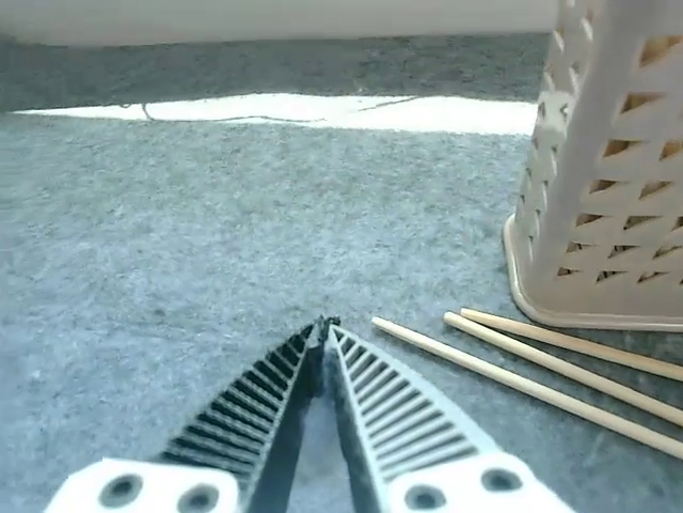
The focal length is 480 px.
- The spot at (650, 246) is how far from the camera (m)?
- 0.176 meters
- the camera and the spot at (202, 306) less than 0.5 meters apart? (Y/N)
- Y
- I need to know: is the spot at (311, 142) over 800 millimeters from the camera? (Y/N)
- N
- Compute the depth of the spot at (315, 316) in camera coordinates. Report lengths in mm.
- 233 millimeters
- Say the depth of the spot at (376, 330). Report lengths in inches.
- 8.9 inches
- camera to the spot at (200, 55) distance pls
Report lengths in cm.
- 43.3 centimeters
